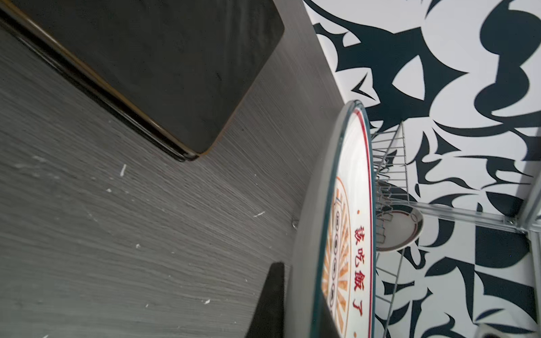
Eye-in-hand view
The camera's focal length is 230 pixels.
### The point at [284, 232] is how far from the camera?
Roughly 40.1 centimetres from the viewpoint.

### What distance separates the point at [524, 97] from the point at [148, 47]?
My estimate is 63.0 centimetres.

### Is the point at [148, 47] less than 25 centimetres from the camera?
yes

